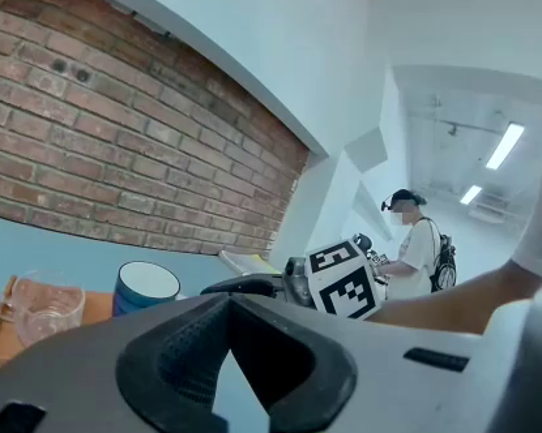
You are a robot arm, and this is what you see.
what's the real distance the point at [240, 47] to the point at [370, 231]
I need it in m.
Roughly 3.005 metres
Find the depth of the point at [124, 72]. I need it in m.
Roughly 0.355 metres
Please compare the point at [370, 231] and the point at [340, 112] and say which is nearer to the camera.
The point at [340, 112]
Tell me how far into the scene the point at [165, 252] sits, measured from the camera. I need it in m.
Roughly 0.622 metres
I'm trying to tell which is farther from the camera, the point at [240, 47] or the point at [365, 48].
The point at [365, 48]
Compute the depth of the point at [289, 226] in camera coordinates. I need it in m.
Roughly 1.093 metres
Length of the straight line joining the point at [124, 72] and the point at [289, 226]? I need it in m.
Roughly 0.985 metres
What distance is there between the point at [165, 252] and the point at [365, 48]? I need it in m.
Roughly 1.642 metres
